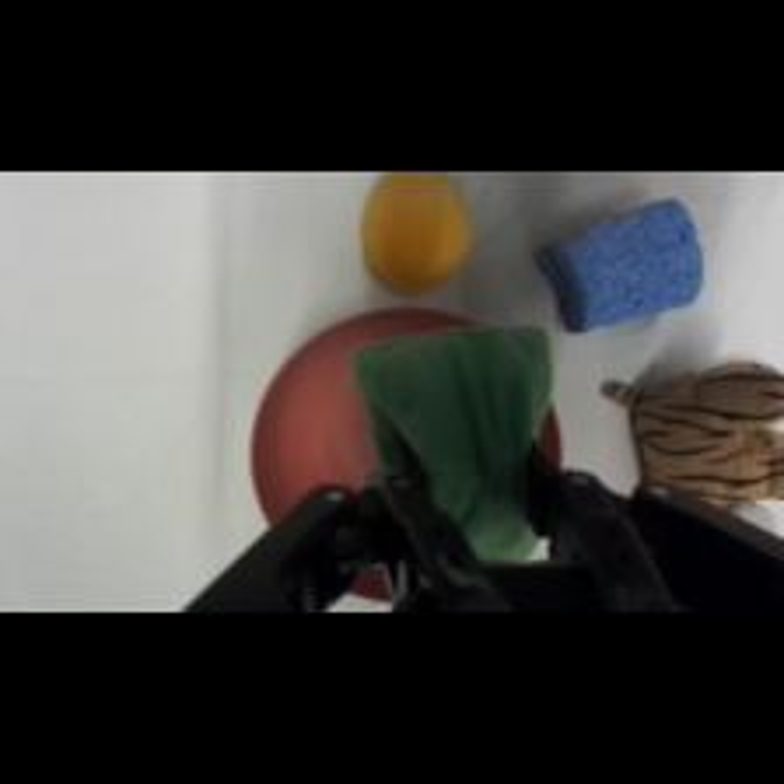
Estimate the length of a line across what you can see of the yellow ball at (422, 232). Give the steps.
Physical span ~ 5.9 cm
Endpoints: (362, 232), (470, 232)
Apparent span = 470 - 362 = 108 px
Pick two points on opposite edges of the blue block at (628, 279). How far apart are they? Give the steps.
Physical span ~ 5.7 cm
Endpoints: (606, 221), (643, 315)
Apparent span = sqrt((643 - 606)**2 + (315 - 221)**2) = 101 px
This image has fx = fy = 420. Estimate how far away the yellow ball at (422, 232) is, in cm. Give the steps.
Depth = focal length * physical span / apparent span = 420 * 5.9 / 108 = 22.9 cm
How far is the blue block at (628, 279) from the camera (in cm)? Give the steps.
Depth = focal length * physical span / apparent span = 420 * 5.7 / 101 = 23.7 cm
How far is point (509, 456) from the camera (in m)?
0.140
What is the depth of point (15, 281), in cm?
28.6
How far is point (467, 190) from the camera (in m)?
0.271
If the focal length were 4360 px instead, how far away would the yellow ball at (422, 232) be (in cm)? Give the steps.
Depth = focal length * physical span / apparent span = 4360 * 5.9 / 108 = 238.2 cm
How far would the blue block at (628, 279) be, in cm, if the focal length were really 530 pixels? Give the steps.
Depth = focal length * physical span / apparent span = 530 * 5.7 / 101 = 29.9 cm
